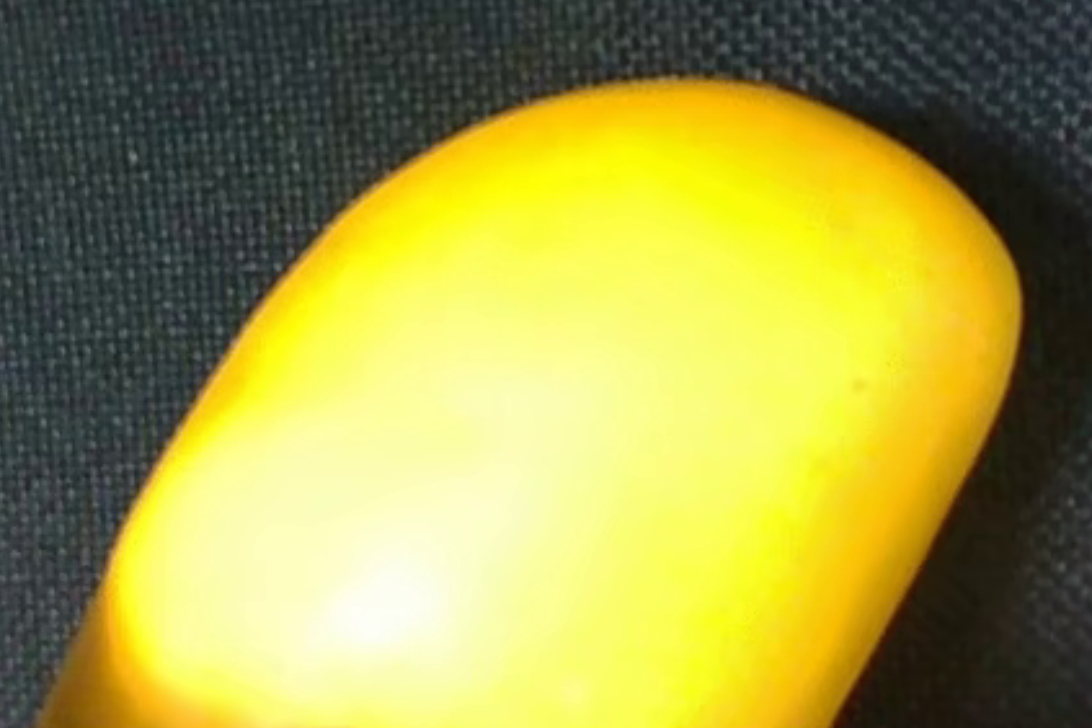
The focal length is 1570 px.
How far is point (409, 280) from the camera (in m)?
0.116
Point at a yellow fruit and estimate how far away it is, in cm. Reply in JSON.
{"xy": [548, 504], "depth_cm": 10.8}
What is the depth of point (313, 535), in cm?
11.1
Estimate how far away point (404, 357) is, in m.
0.113
